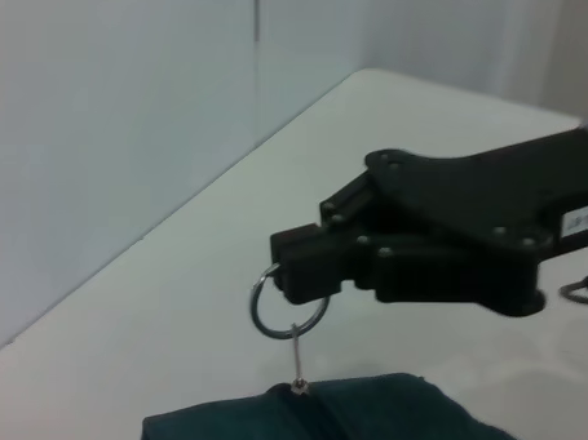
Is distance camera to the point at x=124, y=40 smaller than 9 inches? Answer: No
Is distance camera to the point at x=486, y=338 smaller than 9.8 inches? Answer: No
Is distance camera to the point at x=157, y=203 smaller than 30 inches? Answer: Yes
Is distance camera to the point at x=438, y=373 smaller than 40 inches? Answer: Yes
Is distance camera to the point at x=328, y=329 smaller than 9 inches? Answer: No
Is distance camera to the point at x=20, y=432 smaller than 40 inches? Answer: Yes
